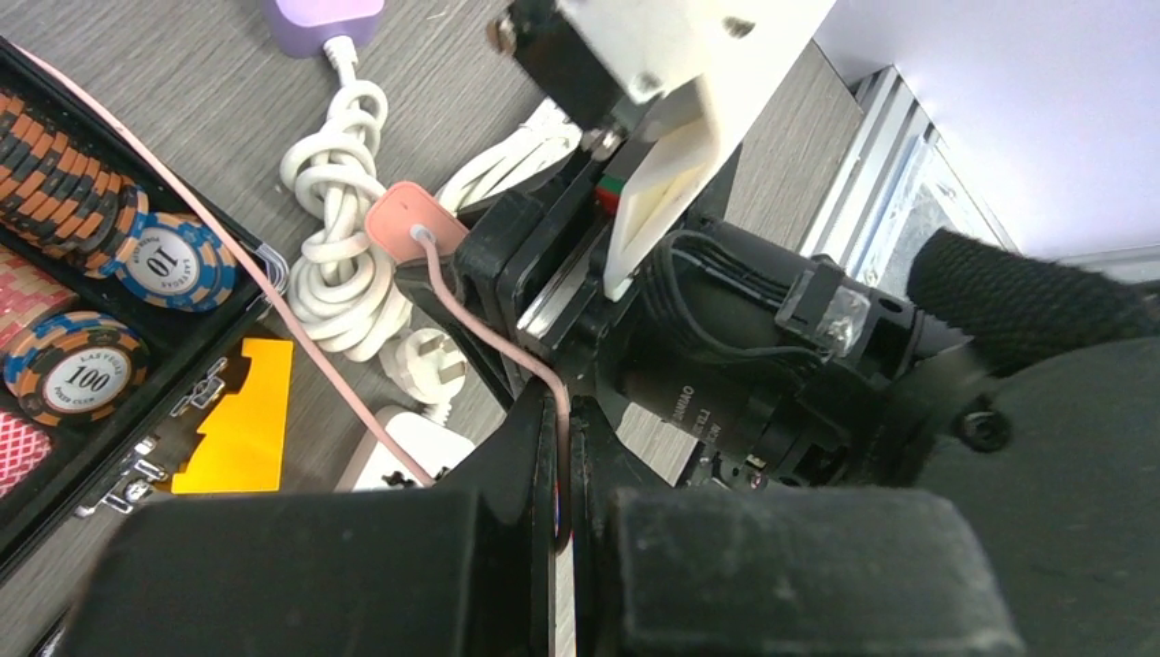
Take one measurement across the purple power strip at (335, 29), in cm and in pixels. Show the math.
Real span: about 4.6 cm
Edges: (271, 29), (374, 29)
Span in pixels = 374 - 271 = 103 px
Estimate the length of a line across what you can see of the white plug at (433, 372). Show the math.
Real span: about 3.7 cm
Edges: (400, 336), (455, 395)
Span in pixels = sqrt((455 - 400)^2 + (395 - 336)^2) = 81 px
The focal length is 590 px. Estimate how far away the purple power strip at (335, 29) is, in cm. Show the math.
Depth = focal length * real span / span in pixels = 590 * 4.6 / 103 = 26.3 cm
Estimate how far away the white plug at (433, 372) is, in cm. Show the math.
Depth = focal length * real span / span in pixels = 590 * 3.7 / 81 = 27.0 cm
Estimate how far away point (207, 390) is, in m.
0.23
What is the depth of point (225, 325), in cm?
23.7
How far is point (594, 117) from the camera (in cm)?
9.2
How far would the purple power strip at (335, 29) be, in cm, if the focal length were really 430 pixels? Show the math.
Depth = focal length * real span / span in pixels = 430 * 4.6 / 103 = 19.2 cm
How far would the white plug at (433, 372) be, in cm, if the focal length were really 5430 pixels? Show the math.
Depth = focal length * real span / span in pixels = 5430 * 3.7 / 81 = 248.0 cm
